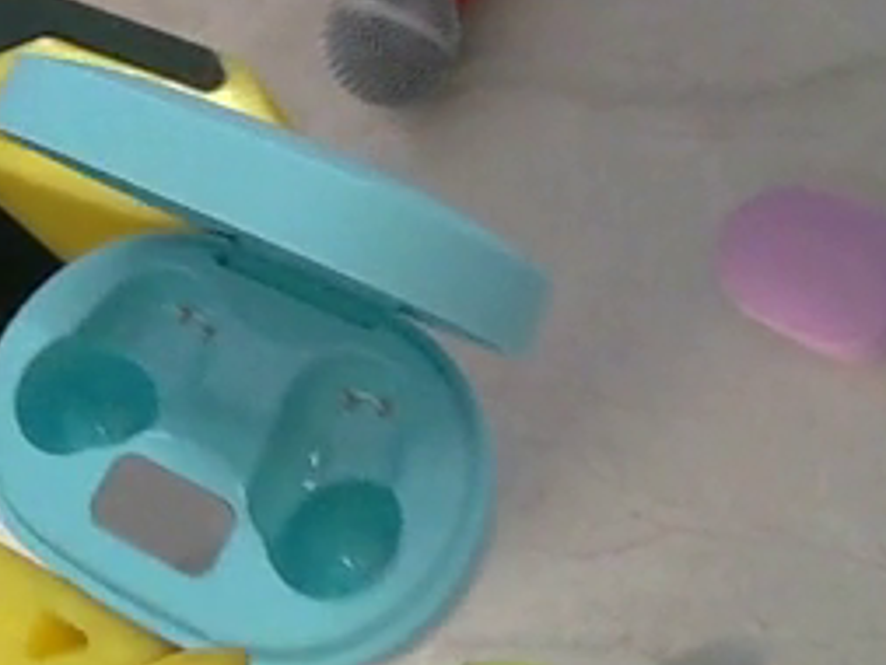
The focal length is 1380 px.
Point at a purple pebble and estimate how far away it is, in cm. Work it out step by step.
Pixel: (821, 267)
Opposite edges: (795, 340), (864, 203)
Size in pixels = √((864 - 795)² + (340 - 203)²) = 153 px
Actual size ≈ 4.3 cm
Distance = focal length × actual size / size in pixels = 1380 × 4.3 / 153 = 38.8 cm
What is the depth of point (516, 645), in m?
0.416
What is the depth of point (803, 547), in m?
0.378
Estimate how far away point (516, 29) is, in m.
0.512
